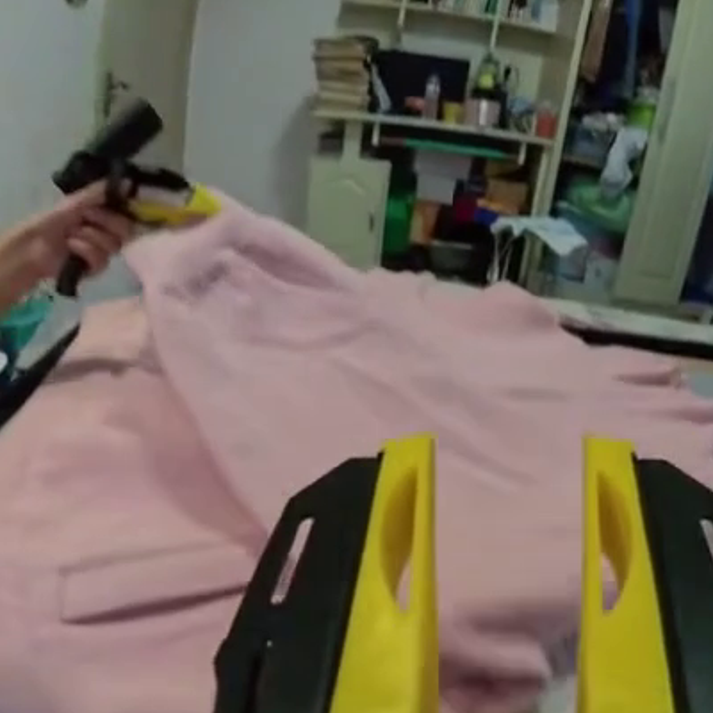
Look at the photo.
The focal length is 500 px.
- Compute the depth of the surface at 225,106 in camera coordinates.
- The camera is 358.6 cm from the surface at 225,106.
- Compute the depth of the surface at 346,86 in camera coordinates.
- The camera is 291.3 cm from the surface at 346,86.
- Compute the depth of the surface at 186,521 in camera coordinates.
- The camera is 38.3 cm from the surface at 186,521.
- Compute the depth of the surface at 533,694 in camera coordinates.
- The camera is 23.9 cm from the surface at 533,694.
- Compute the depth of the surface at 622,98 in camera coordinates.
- The camera is 269.6 cm from the surface at 622,98.
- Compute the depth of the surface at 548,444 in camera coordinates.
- The camera is 49.5 cm from the surface at 548,444.
